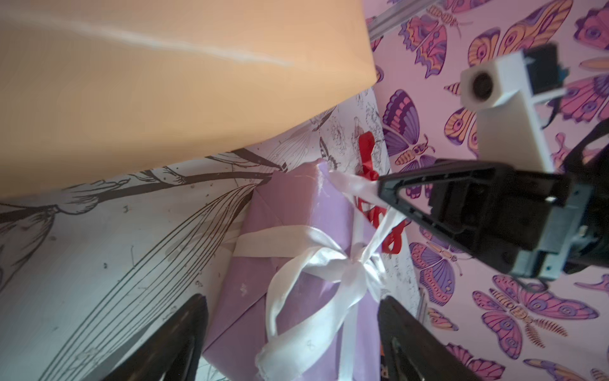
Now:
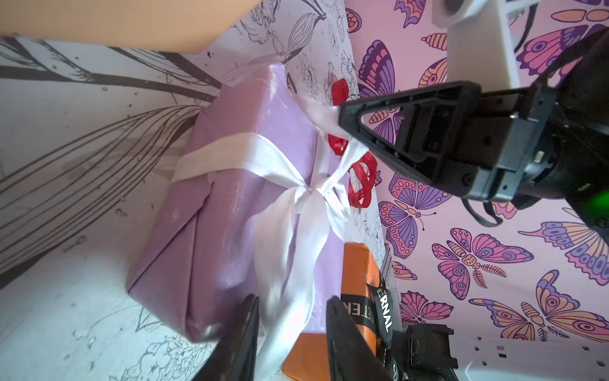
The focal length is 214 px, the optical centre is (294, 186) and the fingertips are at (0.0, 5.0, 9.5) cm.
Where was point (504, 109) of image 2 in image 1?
[540, 192]
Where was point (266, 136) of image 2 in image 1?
[317, 226]
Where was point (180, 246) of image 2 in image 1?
[251, 321]
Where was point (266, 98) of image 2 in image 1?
[315, 193]
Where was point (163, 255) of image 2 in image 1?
[236, 326]
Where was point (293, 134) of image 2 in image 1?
[335, 216]
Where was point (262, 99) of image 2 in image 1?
[312, 195]
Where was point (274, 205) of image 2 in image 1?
[325, 284]
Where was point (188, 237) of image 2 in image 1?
[259, 315]
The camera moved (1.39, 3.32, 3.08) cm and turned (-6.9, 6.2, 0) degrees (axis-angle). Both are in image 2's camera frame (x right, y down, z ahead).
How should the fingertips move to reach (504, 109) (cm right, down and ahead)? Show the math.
Same point in image 1: (540, 192)
Lens distortion: small
Corrected for the turn = (540, 192) rotated by (6.9, -6.2, 0) degrees = (493, 167)
Parallax in y = 167 - 109 = 58 px
Pixels from centre = 167 - 186 = -19 px
Depth = (focal length * move down - pixels from centre * move ahead) / parallax = (214 * 3.32 - (-19) * 3.08) / 58 = (710.48 - (-58.52)) / 58 = 769 / 58 = 13.3 cm
Right of the camera ≈ 13.1 cm
Down from the camera ≈ -4.5 cm
Offset = (right, down, depth) - fingertips = (13.1, -4.5, 13.3) - (0.0, 5.0, 9.5) = (13.1, -9.5, 3.8) cm
Between the fingers? no
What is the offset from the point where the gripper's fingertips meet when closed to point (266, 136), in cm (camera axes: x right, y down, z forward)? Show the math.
Same point in image 1: (317, 226)
Lens distortion: small, but non-square pixels can throw off triangulation
Estimated depth ≈ 11.8 cm
Right of the camera ≈ -1.5 cm
Down from the camera ≈ -2.6 cm
Offset = (right, down, depth) - fingertips = (-1.5, -2.6, 11.8) - (0.0, 5.0, 9.5) = (-1.5, -7.6, 2.3) cm
Between the fingers? no
